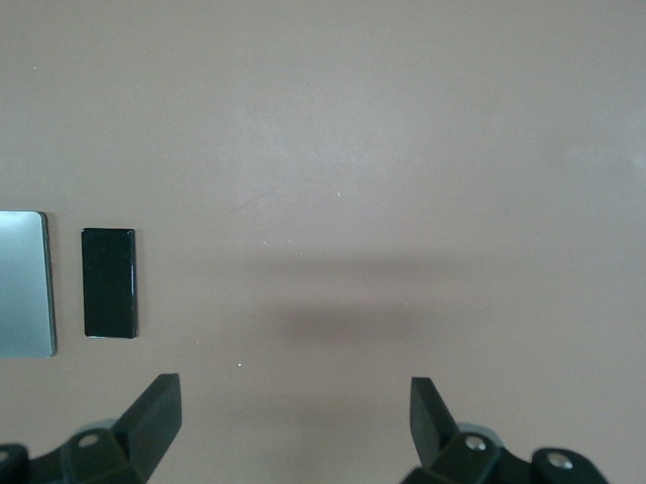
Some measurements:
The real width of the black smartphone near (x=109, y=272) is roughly 7.6 cm.
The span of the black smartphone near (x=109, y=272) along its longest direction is 15.5 cm.
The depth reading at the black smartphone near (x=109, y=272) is 54.6 cm.
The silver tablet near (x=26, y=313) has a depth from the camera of 55.8 cm.
